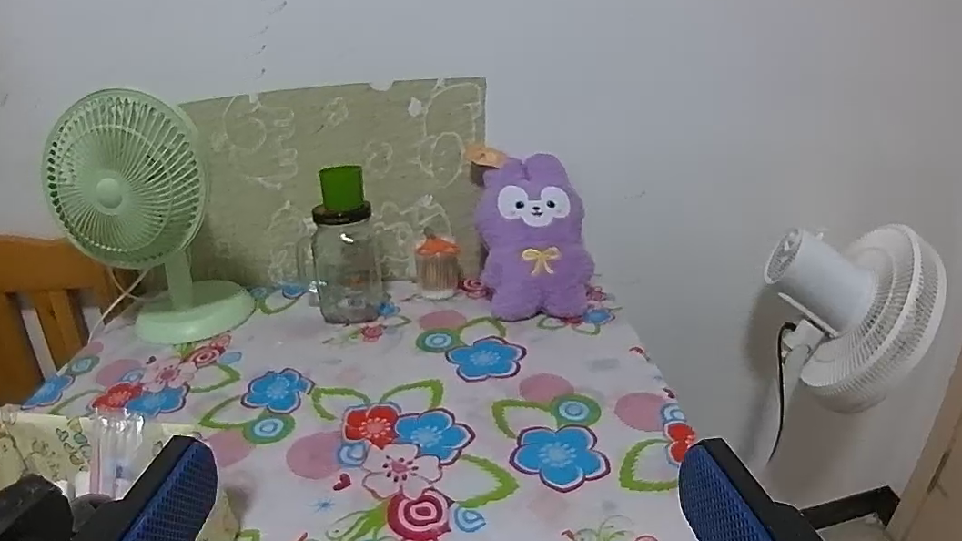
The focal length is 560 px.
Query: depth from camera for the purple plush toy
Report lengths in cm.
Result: 68.1
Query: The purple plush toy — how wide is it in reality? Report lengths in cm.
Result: 12.0
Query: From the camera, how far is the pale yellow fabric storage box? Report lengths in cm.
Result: 33.1
